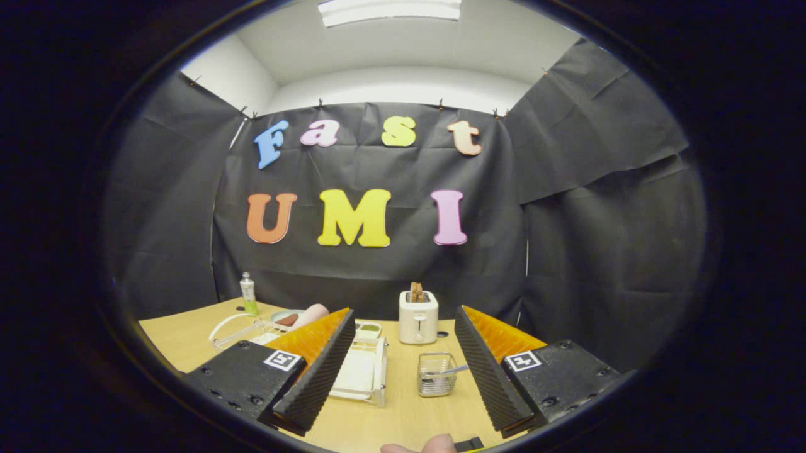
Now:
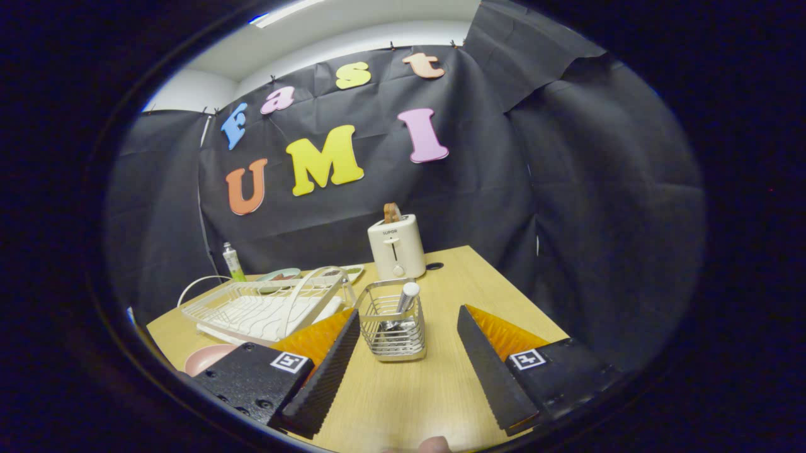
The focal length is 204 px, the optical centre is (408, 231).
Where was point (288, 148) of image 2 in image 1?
[322, 194]
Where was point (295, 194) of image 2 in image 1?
[320, 243]
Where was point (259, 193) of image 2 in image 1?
[281, 228]
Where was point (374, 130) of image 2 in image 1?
[408, 202]
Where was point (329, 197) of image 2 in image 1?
[351, 255]
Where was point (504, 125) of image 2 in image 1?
[517, 217]
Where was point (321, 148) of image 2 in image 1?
[355, 206]
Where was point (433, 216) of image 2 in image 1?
[439, 290]
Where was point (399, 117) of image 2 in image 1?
[432, 195]
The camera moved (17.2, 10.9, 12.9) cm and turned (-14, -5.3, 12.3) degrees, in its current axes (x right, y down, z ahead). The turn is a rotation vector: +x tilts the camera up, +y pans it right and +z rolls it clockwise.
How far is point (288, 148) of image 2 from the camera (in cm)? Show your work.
In image 1: (322, 194)
Lens distortion: too large to triangulate
Depth by eye ≈ 76.0 cm
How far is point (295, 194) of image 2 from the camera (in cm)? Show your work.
In image 1: (320, 243)
Lens distortion: too large to triangulate
Depth by eye ≈ 78.8 cm
